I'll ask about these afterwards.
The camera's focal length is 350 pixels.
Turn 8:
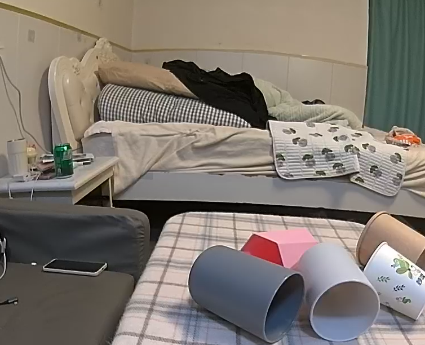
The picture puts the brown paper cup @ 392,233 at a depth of 40.9 cm.
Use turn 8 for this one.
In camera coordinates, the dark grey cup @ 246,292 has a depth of 29.1 cm.
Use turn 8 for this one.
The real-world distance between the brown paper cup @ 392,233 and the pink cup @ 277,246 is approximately 16.6 cm.
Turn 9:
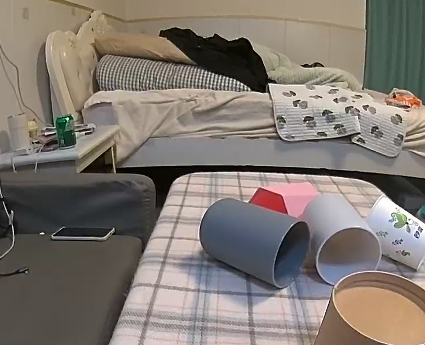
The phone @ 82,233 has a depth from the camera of 86.5 cm.
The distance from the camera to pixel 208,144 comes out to 158.8 cm.
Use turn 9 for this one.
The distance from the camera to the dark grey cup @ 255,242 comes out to 32.0 cm.
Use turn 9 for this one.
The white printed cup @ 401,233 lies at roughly 35.3 cm from the camera.
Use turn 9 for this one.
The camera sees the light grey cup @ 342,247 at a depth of 34.6 cm.
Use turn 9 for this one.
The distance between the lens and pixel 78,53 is 167.0 cm.
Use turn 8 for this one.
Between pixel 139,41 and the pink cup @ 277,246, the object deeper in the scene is pixel 139,41.
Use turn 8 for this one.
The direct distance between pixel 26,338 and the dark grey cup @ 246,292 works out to 50.6 cm.
